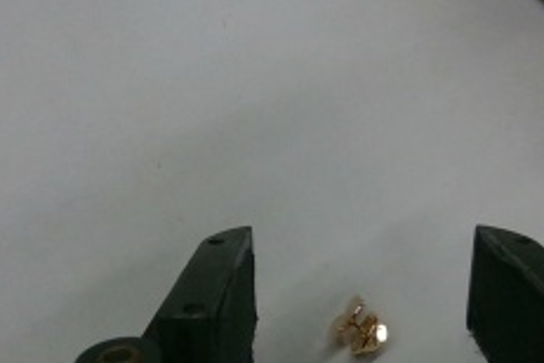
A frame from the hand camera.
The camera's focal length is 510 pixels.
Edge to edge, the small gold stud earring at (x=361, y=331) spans 1.2 centimetres.
